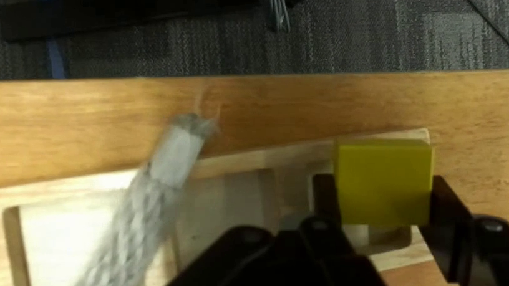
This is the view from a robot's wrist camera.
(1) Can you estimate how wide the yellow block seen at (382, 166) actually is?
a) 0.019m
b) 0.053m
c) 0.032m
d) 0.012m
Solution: c
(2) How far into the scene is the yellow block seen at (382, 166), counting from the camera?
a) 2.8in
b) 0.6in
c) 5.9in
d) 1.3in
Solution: c
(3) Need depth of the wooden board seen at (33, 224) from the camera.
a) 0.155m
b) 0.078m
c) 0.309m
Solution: a
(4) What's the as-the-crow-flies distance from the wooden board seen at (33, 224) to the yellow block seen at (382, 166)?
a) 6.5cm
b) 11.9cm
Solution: b
